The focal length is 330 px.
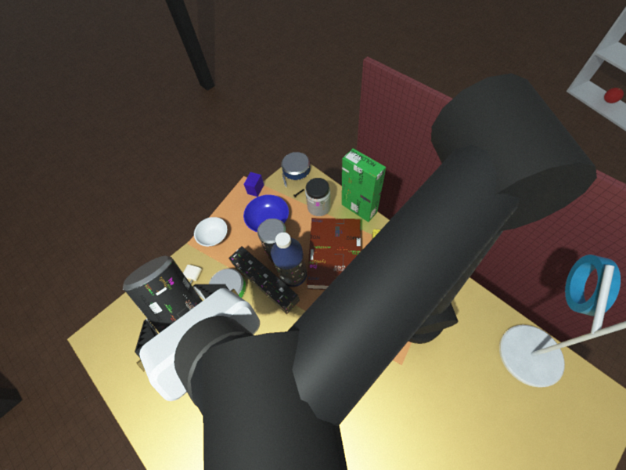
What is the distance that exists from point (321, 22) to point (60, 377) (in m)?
2.734

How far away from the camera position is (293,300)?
2.464 ft

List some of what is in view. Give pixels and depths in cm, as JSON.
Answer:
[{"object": "charger", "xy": [192, 272], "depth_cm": 82.9}, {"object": "book", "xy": [331, 249], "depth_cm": 82.1}, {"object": "bottle", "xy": [289, 260], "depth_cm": 69.1}, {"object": "can", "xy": [161, 291], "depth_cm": 39.5}]

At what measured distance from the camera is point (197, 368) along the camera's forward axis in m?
0.254

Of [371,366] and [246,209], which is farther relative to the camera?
[246,209]

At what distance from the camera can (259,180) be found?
0.929 m

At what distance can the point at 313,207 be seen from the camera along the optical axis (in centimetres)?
86.8

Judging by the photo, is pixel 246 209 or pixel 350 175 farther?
pixel 246 209

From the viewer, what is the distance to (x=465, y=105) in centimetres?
26.4

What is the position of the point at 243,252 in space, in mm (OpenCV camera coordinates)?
(-172, 44, 818)

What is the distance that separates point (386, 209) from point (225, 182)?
2.941ft

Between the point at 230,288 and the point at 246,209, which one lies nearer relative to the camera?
the point at 230,288

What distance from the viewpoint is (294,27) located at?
2499 millimetres

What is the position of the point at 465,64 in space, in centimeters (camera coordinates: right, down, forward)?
(100.8, -112.1, 216.5)

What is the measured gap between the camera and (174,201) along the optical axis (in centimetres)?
177.0

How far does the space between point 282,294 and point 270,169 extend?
1.201m

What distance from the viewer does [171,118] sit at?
2.091 m

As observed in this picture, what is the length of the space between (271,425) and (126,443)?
1.422 metres
